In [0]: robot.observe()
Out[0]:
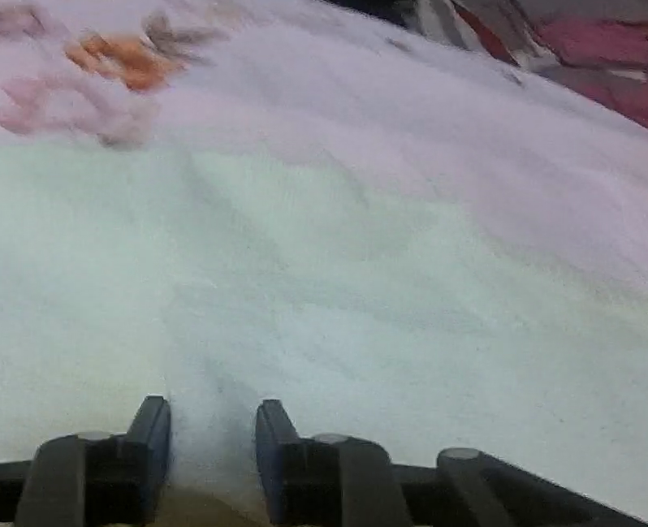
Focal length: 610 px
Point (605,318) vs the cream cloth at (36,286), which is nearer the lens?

cream cloth at (36,286)

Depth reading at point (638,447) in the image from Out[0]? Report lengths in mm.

226

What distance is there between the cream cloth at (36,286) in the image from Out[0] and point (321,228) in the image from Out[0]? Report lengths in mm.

113

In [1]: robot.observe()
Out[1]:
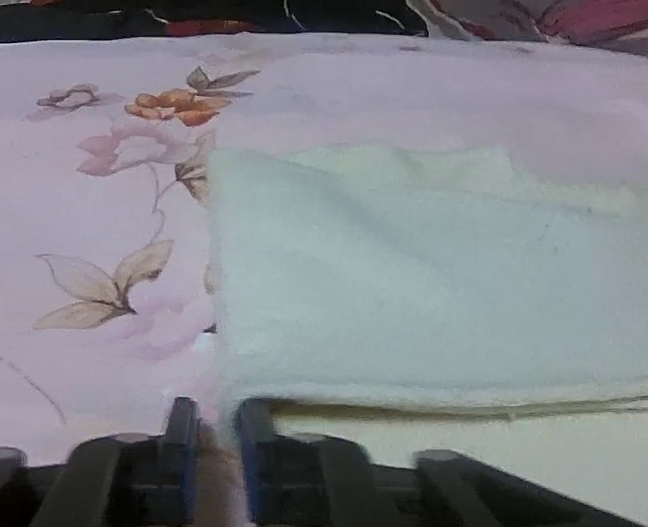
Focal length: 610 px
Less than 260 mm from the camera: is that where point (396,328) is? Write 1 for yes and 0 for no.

1

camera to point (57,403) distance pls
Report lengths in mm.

168

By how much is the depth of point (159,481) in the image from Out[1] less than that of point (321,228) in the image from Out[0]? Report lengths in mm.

144

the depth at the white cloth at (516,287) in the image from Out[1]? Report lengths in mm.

216

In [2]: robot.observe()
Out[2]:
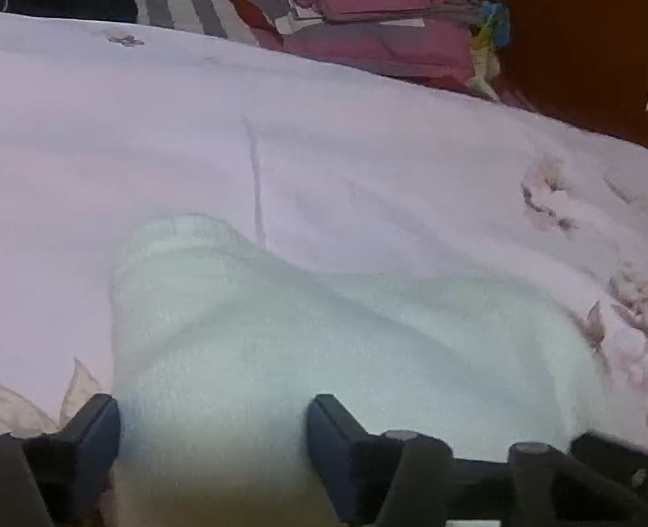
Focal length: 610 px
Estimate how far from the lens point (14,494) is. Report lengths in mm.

76

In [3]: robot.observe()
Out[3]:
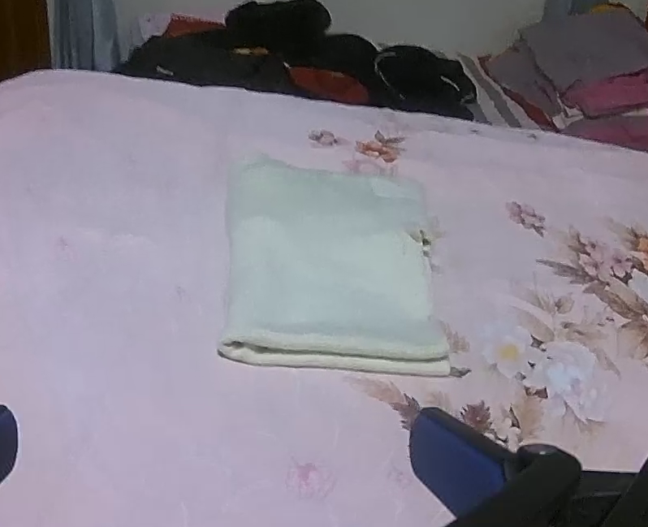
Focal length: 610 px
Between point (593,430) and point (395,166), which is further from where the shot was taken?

point (395,166)

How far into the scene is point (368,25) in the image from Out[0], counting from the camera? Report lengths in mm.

423

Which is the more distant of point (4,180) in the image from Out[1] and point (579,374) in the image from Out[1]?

point (4,180) in the image from Out[1]

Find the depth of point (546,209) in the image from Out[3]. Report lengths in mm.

719

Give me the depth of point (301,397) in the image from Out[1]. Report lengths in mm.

161

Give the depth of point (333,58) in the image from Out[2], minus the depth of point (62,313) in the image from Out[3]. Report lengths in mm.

721

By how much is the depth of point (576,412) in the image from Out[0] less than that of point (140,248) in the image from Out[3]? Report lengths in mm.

315

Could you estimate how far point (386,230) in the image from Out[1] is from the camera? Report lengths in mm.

222

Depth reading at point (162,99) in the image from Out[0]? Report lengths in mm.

262

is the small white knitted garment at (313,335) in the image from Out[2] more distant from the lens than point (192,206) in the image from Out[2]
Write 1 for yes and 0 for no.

0

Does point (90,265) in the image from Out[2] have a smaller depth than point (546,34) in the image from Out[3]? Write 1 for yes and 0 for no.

1

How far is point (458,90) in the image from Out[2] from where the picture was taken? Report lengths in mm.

1259

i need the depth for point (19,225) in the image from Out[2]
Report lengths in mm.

210

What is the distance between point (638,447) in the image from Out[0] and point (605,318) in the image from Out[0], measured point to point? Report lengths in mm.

70

